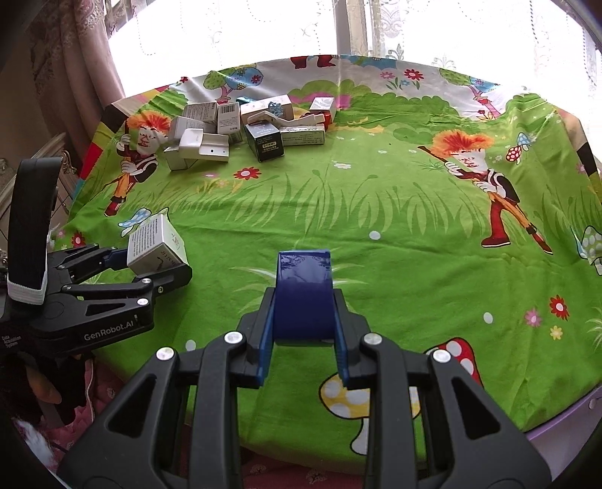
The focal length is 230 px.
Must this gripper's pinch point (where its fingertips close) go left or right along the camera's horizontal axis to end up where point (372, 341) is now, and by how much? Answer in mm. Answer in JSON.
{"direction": "right", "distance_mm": 23}

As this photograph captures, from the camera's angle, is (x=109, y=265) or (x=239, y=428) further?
(x=109, y=265)

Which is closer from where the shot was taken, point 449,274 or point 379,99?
point 449,274

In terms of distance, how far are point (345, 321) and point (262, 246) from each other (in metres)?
0.13

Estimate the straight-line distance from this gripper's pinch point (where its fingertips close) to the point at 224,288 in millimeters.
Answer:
82

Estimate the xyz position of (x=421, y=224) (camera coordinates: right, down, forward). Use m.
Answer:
(0.112, -0.009, 0.202)

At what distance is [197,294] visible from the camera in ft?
0.57

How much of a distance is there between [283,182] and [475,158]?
1.002 ft

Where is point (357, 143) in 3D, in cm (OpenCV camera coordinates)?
(8.1, -13.8, 33.0)

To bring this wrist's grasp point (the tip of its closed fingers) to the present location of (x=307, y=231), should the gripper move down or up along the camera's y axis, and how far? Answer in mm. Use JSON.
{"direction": "up", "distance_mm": 39}

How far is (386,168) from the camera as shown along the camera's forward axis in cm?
27.6

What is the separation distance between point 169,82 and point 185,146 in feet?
1.17

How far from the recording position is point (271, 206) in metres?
0.24

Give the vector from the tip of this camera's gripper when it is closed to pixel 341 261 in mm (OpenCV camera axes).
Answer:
(28, -15, 54)

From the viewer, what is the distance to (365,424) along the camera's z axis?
9.9 centimetres

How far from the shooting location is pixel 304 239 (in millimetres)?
203

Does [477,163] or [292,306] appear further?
[477,163]

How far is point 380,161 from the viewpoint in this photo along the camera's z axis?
0.29m

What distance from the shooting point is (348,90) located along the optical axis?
41.4cm

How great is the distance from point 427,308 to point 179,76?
723 millimetres

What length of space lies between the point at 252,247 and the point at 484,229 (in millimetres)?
232

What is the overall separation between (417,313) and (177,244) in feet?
0.64

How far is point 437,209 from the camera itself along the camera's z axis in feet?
0.70

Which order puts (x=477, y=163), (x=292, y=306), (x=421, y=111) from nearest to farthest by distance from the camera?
(x=292, y=306)
(x=477, y=163)
(x=421, y=111)

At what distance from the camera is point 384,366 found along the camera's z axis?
2.42 inches

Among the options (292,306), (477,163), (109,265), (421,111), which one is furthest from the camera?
(421,111)

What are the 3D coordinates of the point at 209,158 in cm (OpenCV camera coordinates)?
(-14.4, -11.5, 31.7)
